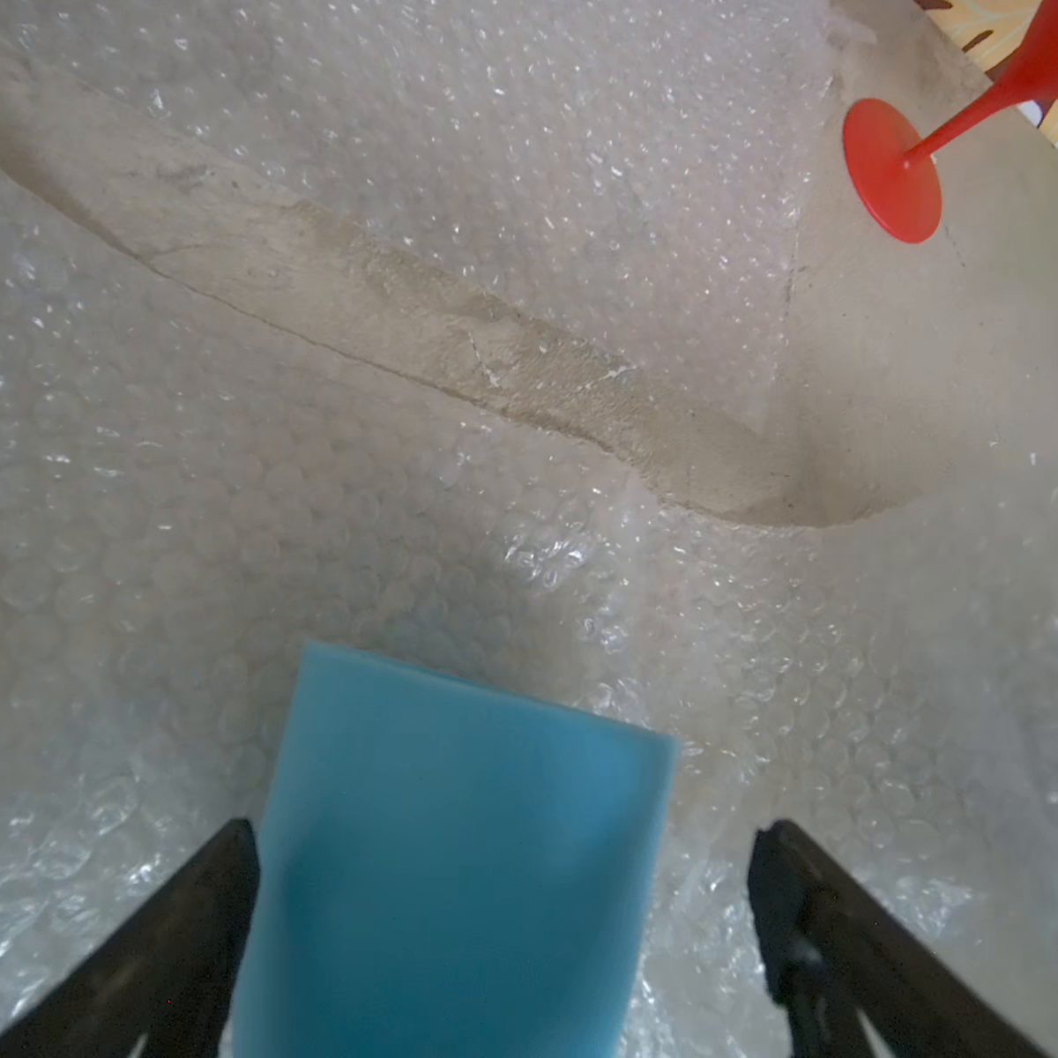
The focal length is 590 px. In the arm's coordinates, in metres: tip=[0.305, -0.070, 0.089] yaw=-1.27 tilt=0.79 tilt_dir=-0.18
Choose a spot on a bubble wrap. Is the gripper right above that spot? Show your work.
Bubble wrap: at (35, 497)
Where the gripper would land: (511, 857)
Error right in the picture ≈ -0.089 m
Error up in the picture ≈ 0.065 m
Picture right, in the arm's axes = (cos(yaw), sin(yaw)) = (cos(-1.27), sin(-1.27)) = (0.296, -0.955)
Picture up, in the arm's axes = (-sin(yaw), cos(yaw)) = (0.955, 0.296)
Move = error right × picture right + error up × picture up = -0.089 × (0.296, -0.955) + 0.065 × (0.955, 0.296) = (0.036, 0.104) m
New position = tip + move = (0.305, -0.070) + (0.036, 0.104) = (0.341, 0.034) m
Length of the move = √(0.036² + 0.104²) = 0.110 m
Lined up (within 0.02 m)? 0.110 ≥ 0.02, so no
